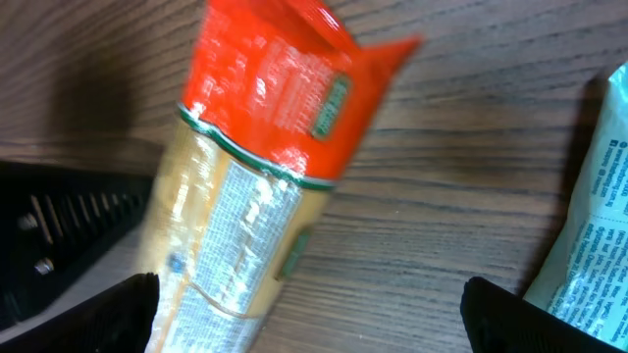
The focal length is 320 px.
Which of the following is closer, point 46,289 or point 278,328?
point 46,289

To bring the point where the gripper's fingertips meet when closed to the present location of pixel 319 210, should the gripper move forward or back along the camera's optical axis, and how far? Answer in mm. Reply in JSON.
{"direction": "forward", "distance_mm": 61}

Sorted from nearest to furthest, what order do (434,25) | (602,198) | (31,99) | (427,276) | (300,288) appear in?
(602,198), (434,25), (427,276), (300,288), (31,99)

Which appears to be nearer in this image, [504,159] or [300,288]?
[504,159]

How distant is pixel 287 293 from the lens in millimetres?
176

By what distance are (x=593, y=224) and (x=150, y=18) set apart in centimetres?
21.7

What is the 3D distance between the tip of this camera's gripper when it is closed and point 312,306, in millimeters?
85

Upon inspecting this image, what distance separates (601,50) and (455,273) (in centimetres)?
9.7

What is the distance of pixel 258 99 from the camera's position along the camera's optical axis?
141 millimetres

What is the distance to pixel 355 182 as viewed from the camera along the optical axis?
147 millimetres

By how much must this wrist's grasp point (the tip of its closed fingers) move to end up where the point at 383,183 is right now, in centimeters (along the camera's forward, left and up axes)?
(4.8, -3.2, 3.1)

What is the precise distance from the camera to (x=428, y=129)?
5.15 inches

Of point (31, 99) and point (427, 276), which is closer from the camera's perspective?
point (427, 276)

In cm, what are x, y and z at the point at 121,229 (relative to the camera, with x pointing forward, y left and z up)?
(16.9, 10.1, -2.9)

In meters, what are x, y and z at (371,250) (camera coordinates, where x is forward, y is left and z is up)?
(0.152, -0.029, -0.036)

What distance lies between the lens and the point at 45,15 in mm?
205

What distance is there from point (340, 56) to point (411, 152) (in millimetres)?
51

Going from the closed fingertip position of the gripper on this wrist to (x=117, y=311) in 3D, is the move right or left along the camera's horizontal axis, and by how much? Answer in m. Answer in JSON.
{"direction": "left", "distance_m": 0.047}

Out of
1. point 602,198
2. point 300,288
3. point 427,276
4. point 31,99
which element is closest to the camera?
point 602,198

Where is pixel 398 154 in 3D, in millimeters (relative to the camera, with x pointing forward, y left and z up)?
(137, -38, 9)

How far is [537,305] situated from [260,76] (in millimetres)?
143

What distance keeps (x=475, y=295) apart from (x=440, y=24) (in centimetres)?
9.8

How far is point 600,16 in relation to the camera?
104 millimetres

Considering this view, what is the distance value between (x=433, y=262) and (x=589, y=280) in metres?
0.053

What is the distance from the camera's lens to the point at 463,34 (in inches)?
4.69

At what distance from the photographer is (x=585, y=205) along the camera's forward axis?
0.334 ft

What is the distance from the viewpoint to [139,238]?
0.701ft
